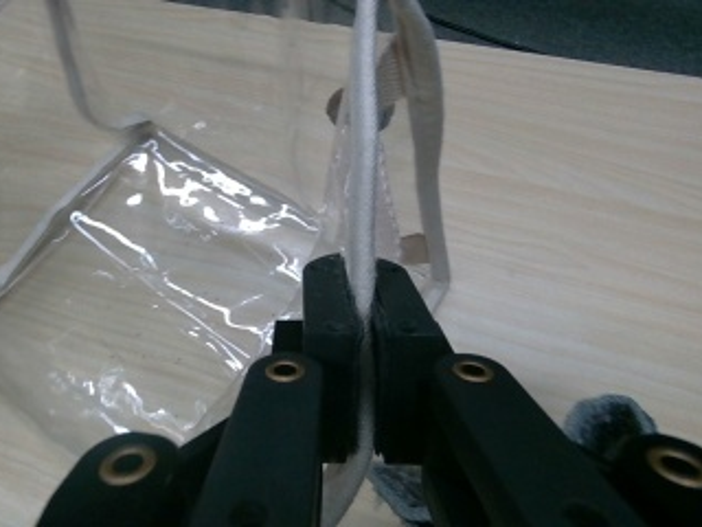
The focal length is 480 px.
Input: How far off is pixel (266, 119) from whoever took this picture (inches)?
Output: 13.9 in
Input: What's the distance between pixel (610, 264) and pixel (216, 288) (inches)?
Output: 9.4 in
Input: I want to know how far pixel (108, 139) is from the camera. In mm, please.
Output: 347 mm
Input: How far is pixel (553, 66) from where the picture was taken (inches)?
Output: 14.6 in
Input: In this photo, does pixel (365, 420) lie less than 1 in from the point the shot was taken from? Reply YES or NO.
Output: NO
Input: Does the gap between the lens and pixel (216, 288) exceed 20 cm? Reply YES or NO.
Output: YES
